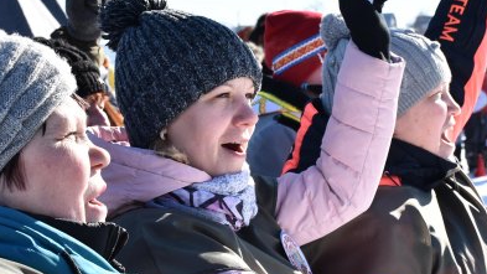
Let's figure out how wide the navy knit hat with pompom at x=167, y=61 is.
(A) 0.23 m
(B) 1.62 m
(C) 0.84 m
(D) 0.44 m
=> A
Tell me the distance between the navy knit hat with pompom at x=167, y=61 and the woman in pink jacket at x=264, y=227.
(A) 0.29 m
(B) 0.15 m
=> A
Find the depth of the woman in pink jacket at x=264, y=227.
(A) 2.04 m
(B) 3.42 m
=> A
